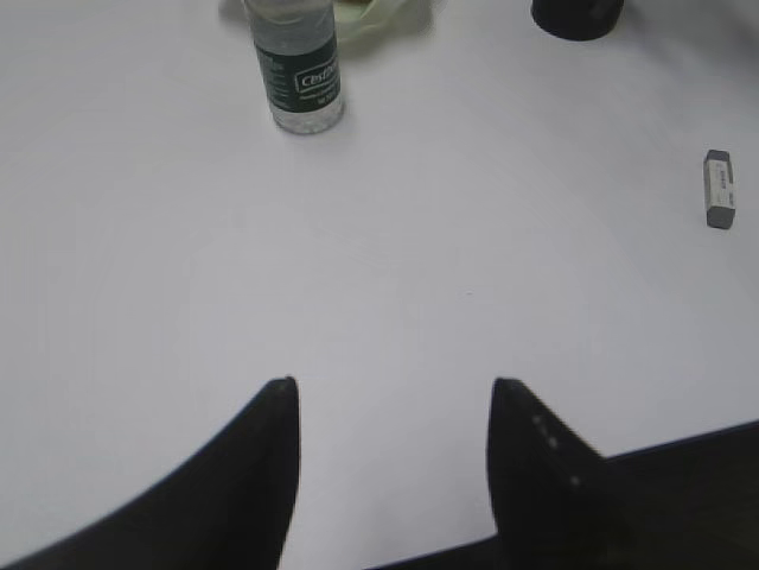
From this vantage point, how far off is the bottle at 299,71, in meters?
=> 0.411 meters or so.
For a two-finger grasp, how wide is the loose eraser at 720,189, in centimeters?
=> 2.0 centimeters
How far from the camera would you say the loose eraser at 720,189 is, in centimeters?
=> 41.8 centimeters or so.
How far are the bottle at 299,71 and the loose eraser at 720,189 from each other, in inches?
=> Around 12.2 inches, point to point.
